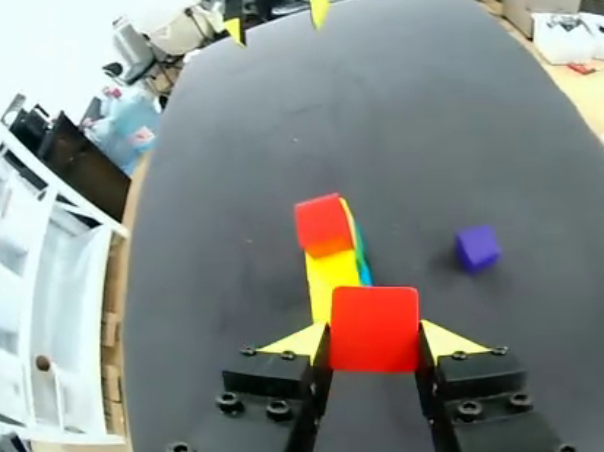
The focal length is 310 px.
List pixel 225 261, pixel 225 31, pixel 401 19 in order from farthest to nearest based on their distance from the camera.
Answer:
pixel 225 31, pixel 401 19, pixel 225 261

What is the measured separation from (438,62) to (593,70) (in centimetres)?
178.3

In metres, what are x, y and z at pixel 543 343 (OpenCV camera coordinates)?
(0.207, 0.112, 0.198)

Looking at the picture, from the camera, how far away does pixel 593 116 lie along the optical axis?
3.126ft

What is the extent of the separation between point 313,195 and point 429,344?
27.8cm

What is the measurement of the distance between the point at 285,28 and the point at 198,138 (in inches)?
12.65

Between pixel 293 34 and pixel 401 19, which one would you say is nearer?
pixel 401 19

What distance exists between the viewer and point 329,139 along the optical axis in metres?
0.381

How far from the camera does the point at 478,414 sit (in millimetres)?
53

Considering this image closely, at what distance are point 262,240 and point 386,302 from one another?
0.849 feet

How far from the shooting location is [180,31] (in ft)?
5.219

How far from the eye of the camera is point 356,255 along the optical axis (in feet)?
0.743

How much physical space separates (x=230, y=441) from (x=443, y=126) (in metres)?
0.376

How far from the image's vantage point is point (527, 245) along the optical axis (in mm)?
241

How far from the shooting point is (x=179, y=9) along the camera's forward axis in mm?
1441

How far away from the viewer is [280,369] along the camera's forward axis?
0.077 metres

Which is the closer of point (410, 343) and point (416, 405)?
point (410, 343)

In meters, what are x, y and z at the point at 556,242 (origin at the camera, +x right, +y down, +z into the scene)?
(0.248, 0.020, 0.228)

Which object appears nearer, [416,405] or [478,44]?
[416,405]

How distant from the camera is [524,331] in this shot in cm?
21.1

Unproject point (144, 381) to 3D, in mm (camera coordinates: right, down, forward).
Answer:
(-215, 196, 324)

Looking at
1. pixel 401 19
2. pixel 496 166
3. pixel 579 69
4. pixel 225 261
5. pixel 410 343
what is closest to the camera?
pixel 410 343

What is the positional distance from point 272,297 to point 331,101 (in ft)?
0.913
